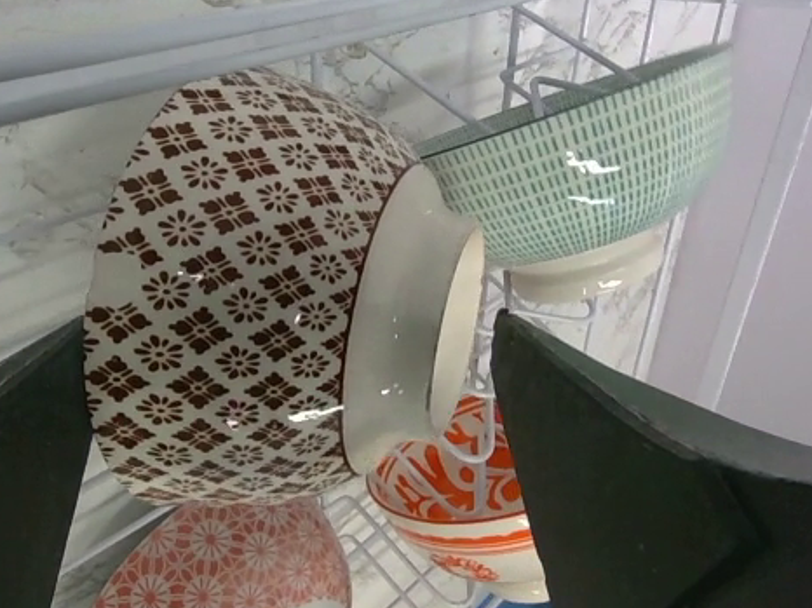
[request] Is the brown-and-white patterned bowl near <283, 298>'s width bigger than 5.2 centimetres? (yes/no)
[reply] Yes.
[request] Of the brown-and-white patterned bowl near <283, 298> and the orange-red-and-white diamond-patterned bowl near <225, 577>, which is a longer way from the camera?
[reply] The orange-red-and-white diamond-patterned bowl.
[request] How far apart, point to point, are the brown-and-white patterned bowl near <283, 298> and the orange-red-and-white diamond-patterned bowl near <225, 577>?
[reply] 148 millimetres.
